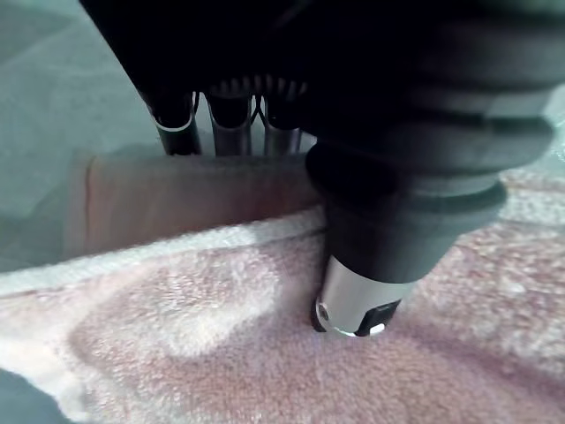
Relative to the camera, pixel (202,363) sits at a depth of 0.105 m.
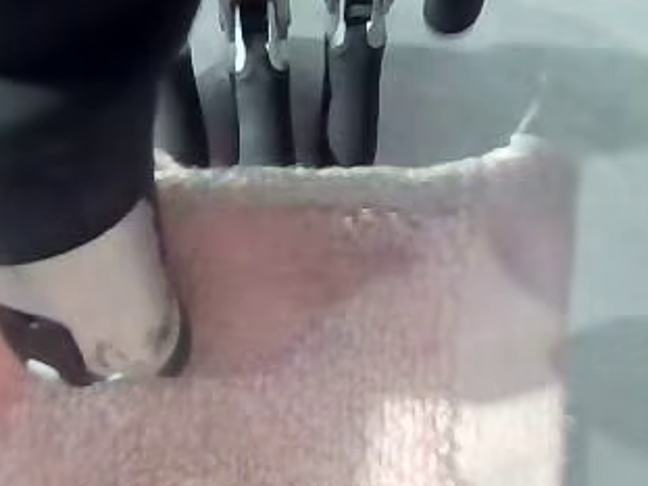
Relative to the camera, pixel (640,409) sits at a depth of 0.166 m.
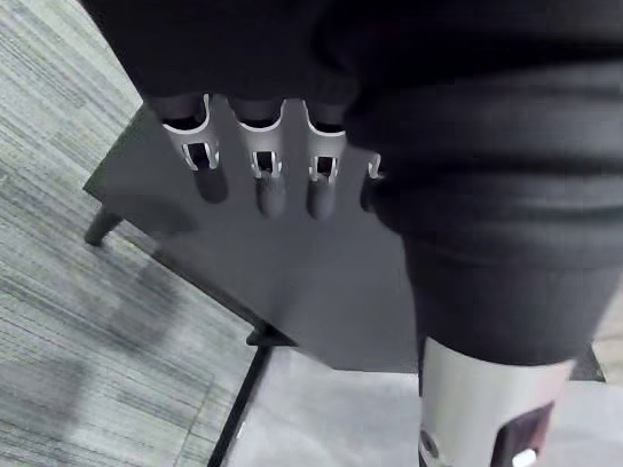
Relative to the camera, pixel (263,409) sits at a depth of 0.696 m.
